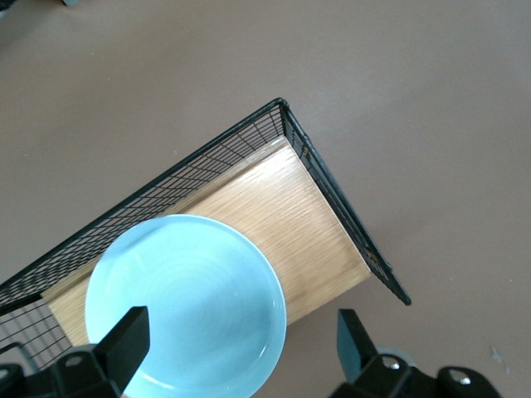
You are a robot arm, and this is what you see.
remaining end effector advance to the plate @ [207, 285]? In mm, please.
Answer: 123 mm.
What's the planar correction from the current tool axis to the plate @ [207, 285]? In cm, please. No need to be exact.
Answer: Left by 4 cm / down by 3 cm.
